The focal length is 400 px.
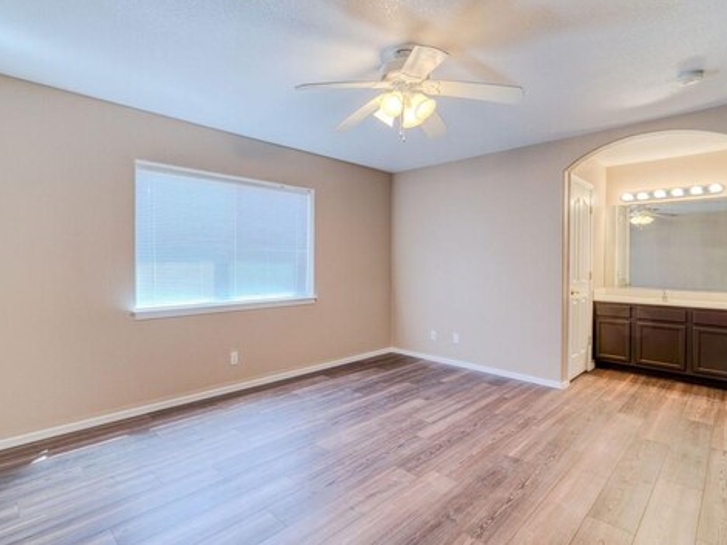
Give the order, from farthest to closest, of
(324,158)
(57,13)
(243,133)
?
(324,158) → (243,133) → (57,13)

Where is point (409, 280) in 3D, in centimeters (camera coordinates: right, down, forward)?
(62, 10, 547)

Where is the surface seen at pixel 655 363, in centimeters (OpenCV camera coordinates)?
(320, 100, 454)

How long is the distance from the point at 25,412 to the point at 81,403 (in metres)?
0.33

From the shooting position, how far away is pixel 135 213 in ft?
10.5

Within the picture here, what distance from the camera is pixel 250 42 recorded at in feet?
7.21

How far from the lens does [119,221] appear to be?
3.11 metres

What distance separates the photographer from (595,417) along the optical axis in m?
3.42

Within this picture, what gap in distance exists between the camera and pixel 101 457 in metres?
2.55

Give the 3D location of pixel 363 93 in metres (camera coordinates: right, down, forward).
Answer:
(-0.01, -1.32, 2.89)

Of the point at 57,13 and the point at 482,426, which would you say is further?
the point at 482,426

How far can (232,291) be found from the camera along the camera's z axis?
392 centimetres

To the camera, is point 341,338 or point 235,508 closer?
point 235,508

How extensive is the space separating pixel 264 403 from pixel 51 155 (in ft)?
8.45

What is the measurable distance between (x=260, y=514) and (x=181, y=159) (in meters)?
2.88

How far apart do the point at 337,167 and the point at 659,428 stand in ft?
13.1

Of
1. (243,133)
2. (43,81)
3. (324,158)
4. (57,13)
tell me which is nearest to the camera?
(57,13)

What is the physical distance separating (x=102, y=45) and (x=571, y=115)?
3.46 metres

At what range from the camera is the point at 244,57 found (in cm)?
237

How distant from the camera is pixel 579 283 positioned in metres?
4.52

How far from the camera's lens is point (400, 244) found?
5550 mm

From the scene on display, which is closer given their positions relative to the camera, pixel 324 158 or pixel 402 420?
pixel 402 420

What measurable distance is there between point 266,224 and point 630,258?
469cm
